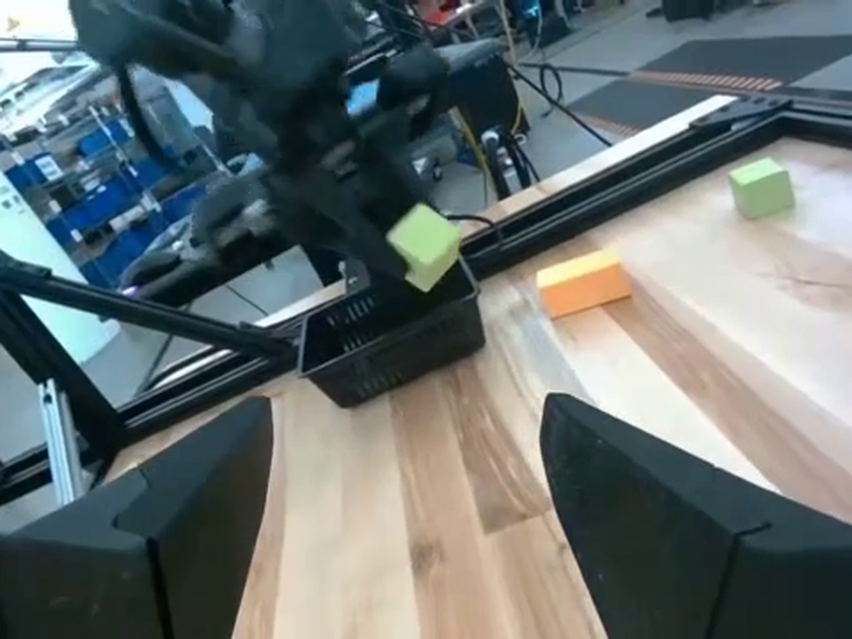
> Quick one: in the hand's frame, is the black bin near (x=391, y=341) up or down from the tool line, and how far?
down 4.1 in
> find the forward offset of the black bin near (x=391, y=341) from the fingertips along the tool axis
roughly 11.7 in
